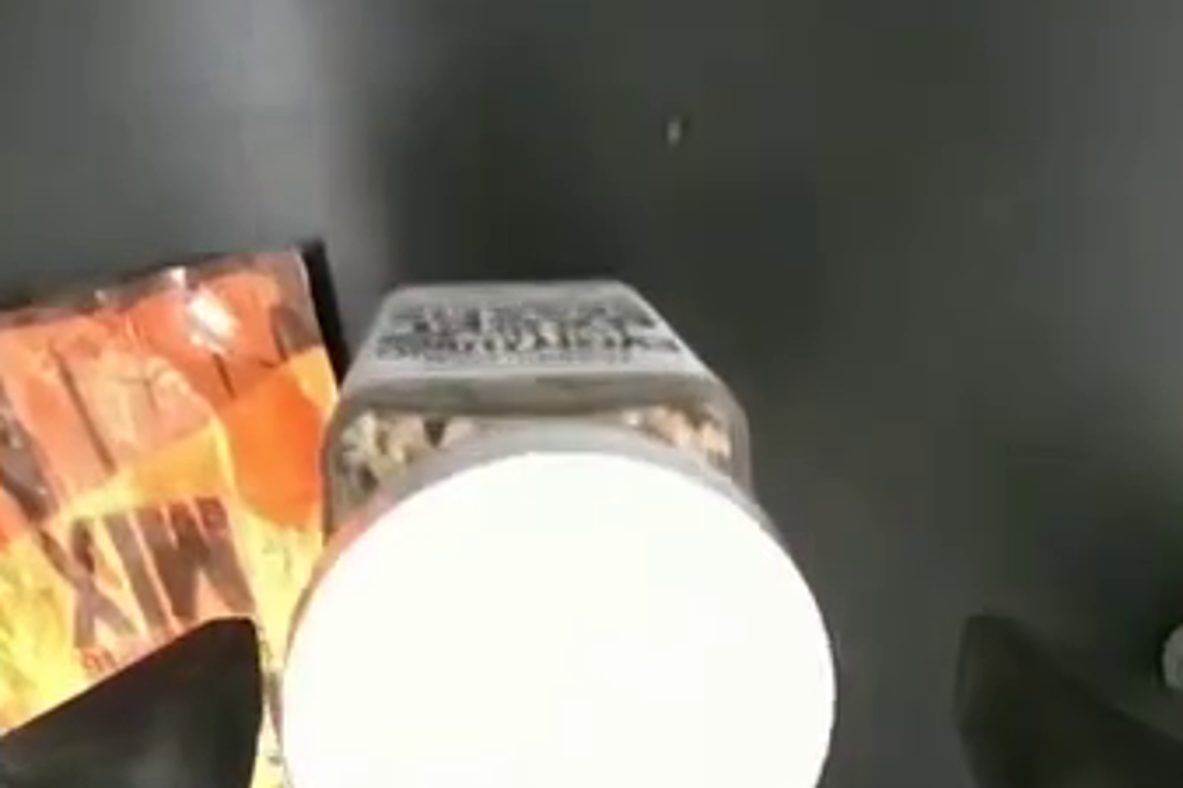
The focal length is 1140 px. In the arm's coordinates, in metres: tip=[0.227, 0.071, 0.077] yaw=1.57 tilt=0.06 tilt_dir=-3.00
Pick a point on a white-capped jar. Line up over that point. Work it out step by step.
White-capped jar: pixel (554, 684)
Going straight down, the gripper lands at: (641, 677)
Offset right in the image ≈ -0.009 m
Offset up in the image ≈ 0.009 m
Image right, in the arm's axes = (cos(yaw), sin(yaw)) = (cos(1.57), sin(1.57)) = (0.001, 1.000)
Image up, in the arm's axes = (-sin(yaw), cos(yaw)) = (-1.000, 0.001)
Move = offset right · image right + offset up · image up = -0.009 · (0.001, 1.000) + 0.009 · (-1.000, 0.001) = (-0.009, -0.009) m
New position = tip + move = (0.227, 0.071) + (-0.009, -0.009) = (0.218, 0.062) m
Distance to move = √((-0.009)² + (-0.009)²) = 0.013 m
Lined up before the move (within 0.02 m)? 0.013 < 0.02, so yes
